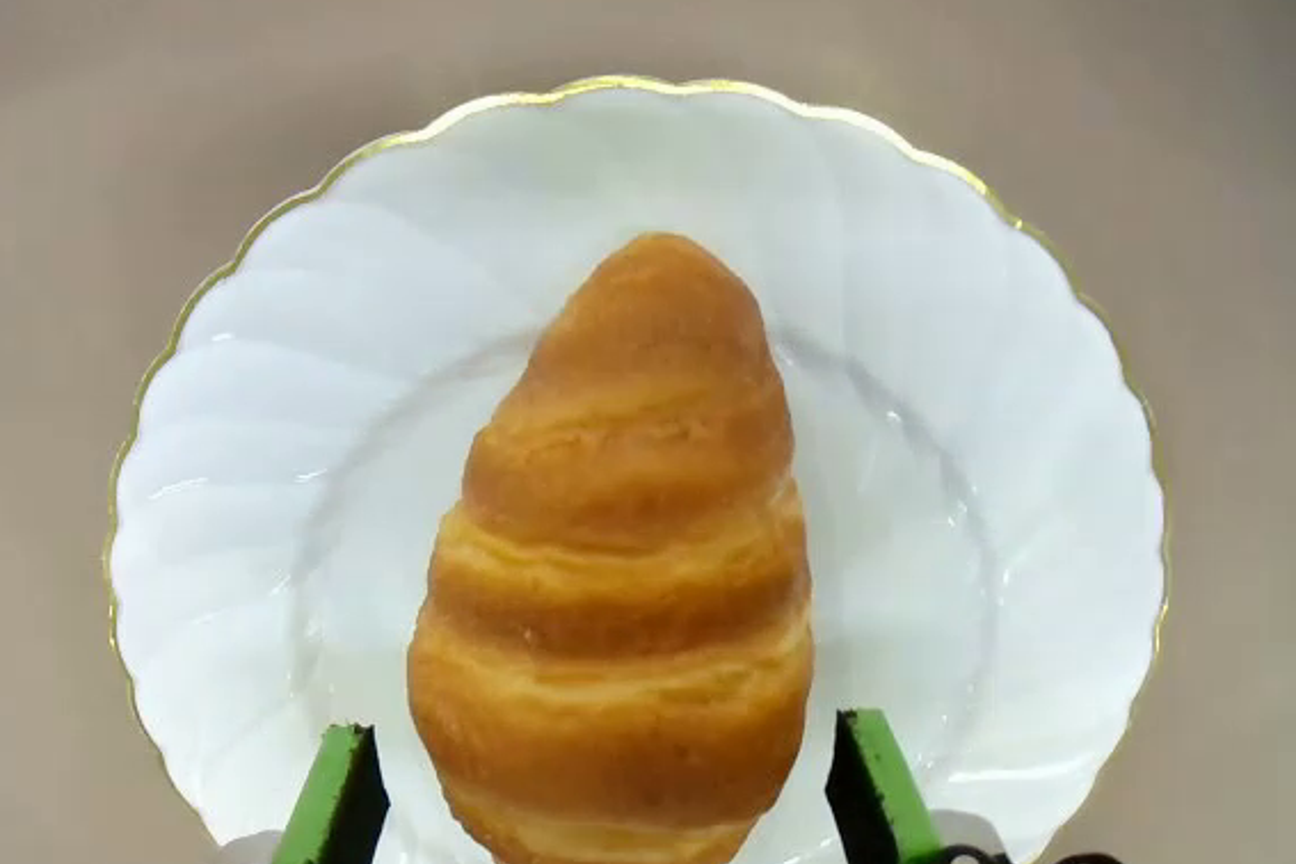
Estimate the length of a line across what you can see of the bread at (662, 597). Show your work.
Real size ≈ 6.2 cm
Edges: (434, 543), (810, 632)
Size in pixels = sqrt((810 - 434)^2 + (632 - 543)^2) = 386 px
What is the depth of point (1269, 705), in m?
0.167
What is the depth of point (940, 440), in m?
0.135
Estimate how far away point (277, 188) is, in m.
0.135
